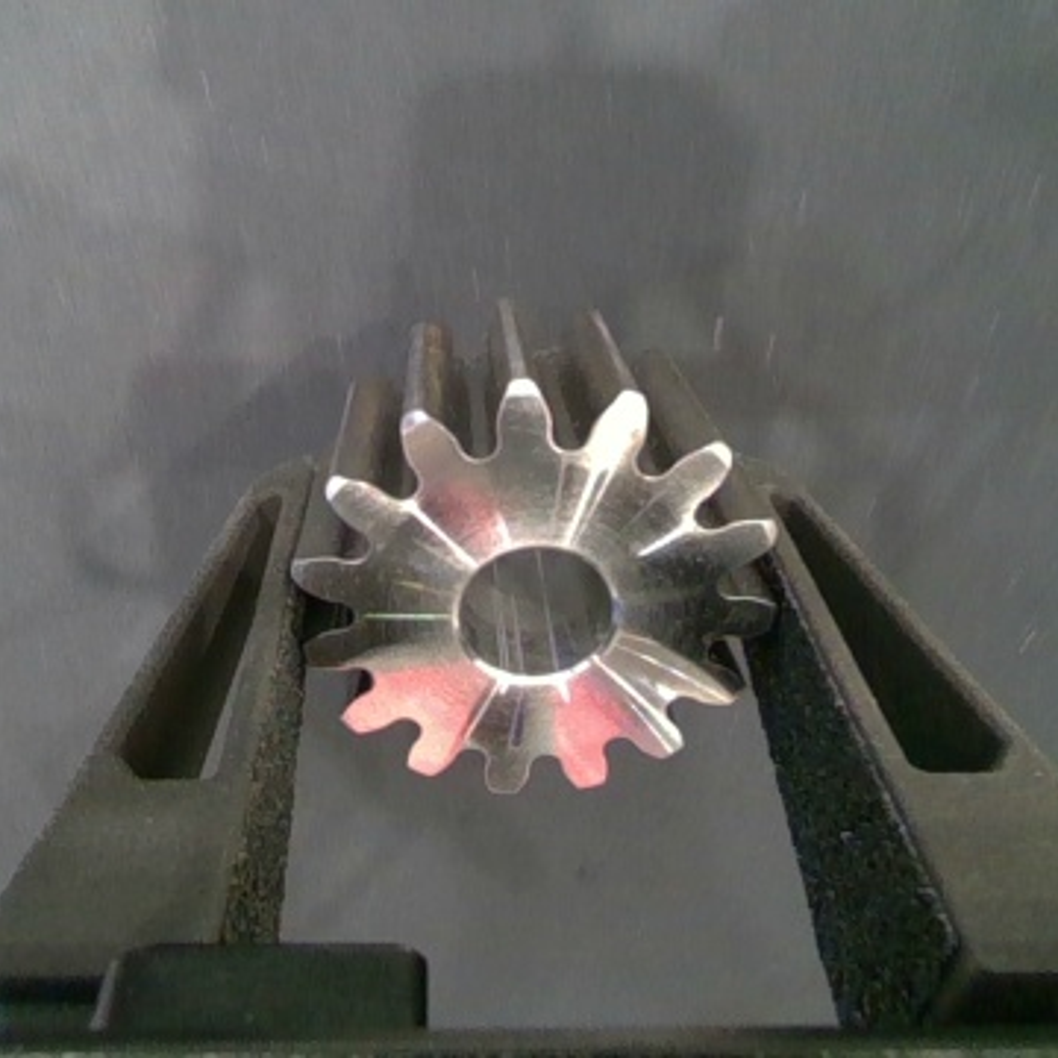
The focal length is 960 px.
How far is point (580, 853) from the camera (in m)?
0.22
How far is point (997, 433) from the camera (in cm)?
16.4
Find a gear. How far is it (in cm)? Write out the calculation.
Position in the image: (536, 583)
Edge pixels: (415, 767), (646, 409)
Apparent span = sqrt((646 - 415)^2 + (767 - 409)^2) = 426 px
Actual span ≈ 4.6 cm
Depth = focal length * actual span / apparent span = 960 * 4.6 / 426 = 10.4 cm
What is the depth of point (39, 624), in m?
0.18
